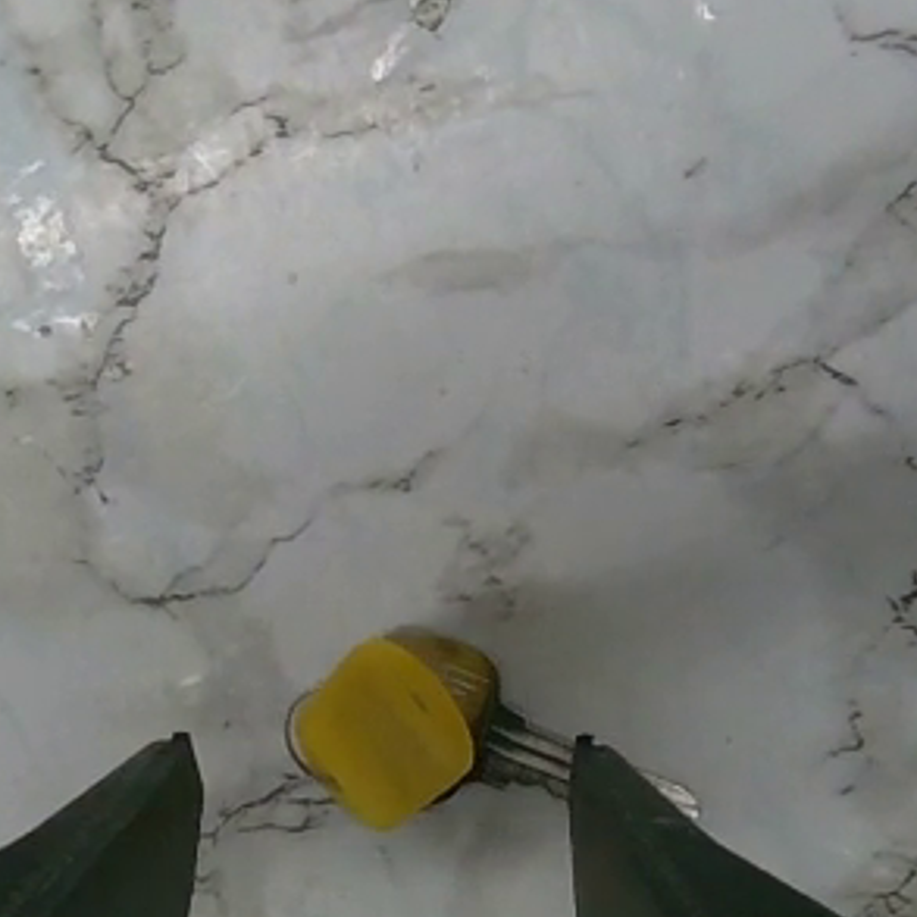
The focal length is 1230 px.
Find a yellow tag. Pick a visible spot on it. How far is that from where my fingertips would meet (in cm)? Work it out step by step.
Where the fingertips would meet: at (381, 776), depth: about 14.9 cm
Yellow tag: at (386, 740), depth: about 17.6 cm
Ahead = object depth - fingertip depth = 17.6 - 14.9 = 2.7 cm
Right of the fingertips: about 0.0 cm
Down from the fingertips: about -0.2 cm
Straight-line distance = sqrt(ahead^2 + right^2 + down^2) = sqrt(2.7^2 + 0.0^2 + (-0.2)^2) = 2.7 cm
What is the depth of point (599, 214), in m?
0.156
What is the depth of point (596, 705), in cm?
17.9
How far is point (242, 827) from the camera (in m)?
0.200
